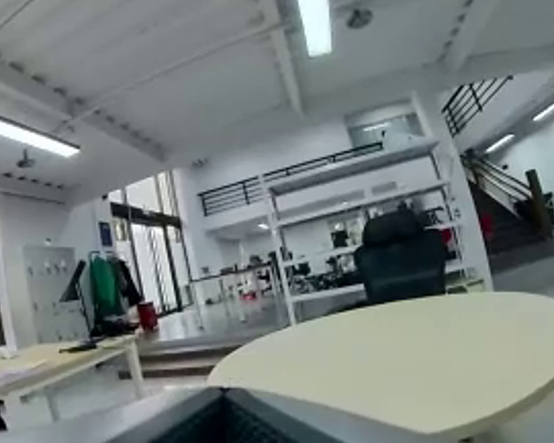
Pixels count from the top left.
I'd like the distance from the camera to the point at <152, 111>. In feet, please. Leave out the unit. 9.6
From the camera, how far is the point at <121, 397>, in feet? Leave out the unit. 8.0
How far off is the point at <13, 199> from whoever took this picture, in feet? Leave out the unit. 10.4
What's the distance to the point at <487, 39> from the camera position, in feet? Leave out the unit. 9.6
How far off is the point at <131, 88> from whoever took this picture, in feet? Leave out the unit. 7.9
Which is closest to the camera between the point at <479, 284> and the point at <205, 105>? point at <479, 284>
